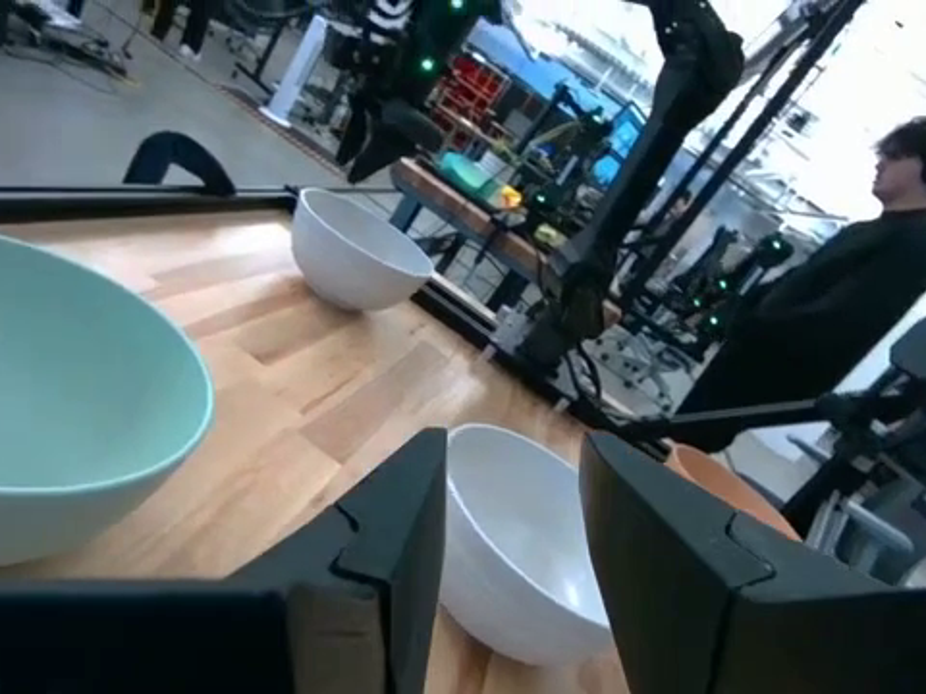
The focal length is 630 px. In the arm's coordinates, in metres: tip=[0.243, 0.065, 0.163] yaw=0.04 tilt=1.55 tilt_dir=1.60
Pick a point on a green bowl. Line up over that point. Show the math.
Green bowl: pixel (2, 407)
Going straight down, the gripper lands: below the image
Error right in the image: about -0.150 m
Error up in the image: about 0.156 m
Image right, in the arm's axes = (cos(yaw), sin(yaw)) = (cos(0.04), sin(0.04)) = (0.999, 0.040)
Image up, in the arm's axes = (-sin(yaw), cos(yaw)) = (-0.040, 0.999)
Move = error right * image right + error up * image up = -0.150 * (0.999, 0.040) + 0.156 * (-0.040, 0.999) = (-0.156, 0.150) m
Target = tip + move = (0.243, 0.065) + (-0.156, 0.150) = (0.087, 0.215) m
Distance to move = sqrt((-0.156)^2 + 0.150^2) = 0.216 m
Lined up before the move (within 0.02 m)? 0.216 >= 0.02, so no
